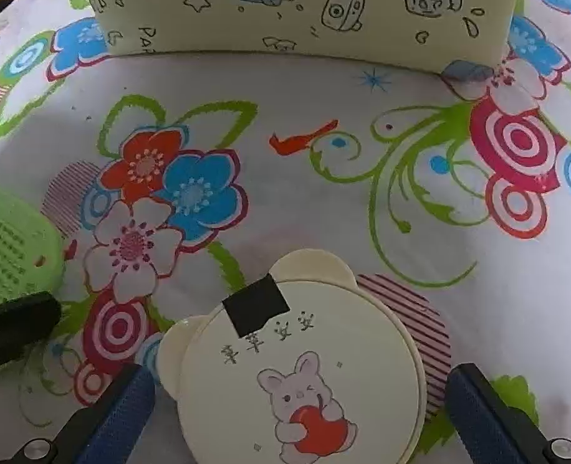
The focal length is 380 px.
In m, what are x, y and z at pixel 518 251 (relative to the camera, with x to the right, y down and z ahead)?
(0.088, 0.006, 0.127)

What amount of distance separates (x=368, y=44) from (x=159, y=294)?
13.9 cm

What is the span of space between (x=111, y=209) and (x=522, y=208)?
0.552ft

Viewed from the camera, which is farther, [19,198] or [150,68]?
[150,68]

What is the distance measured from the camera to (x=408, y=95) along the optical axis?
165 millimetres

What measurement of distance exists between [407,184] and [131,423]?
4.95 inches

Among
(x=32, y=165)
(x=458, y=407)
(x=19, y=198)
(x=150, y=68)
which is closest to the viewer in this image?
(x=458, y=407)

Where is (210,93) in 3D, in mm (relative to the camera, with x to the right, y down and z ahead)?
(-36, -66, 172)

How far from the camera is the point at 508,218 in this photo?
0.13 metres

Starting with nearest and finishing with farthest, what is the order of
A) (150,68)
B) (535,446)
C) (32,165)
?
1. (535,446)
2. (32,165)
3. (150,68)

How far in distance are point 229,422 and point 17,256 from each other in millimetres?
108

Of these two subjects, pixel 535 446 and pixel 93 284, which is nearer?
pixel 535 446

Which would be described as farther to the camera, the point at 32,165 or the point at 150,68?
the point at 150,68

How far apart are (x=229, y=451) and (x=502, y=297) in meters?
0.10

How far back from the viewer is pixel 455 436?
0.10m

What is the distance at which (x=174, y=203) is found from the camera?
14.6 cm

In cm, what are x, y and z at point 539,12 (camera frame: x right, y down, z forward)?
(19.0, -17.4, 21.0)

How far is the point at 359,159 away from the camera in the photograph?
0.488 feet

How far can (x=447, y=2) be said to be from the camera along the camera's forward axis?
12.7 cm

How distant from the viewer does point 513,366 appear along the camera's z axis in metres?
0.11

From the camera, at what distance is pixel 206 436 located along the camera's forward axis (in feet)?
0.32

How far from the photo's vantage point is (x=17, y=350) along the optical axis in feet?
0.33

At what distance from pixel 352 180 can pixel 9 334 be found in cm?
13.4
